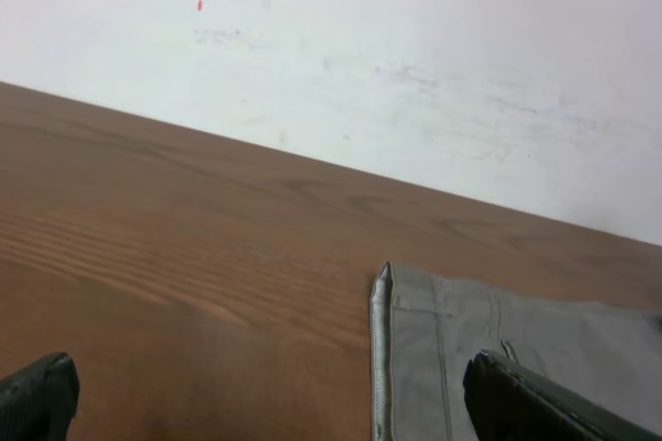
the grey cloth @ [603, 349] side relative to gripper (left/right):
right
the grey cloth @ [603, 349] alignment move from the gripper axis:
296 millimetres right; 186 millimetres down
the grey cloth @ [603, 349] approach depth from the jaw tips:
211 millimetres
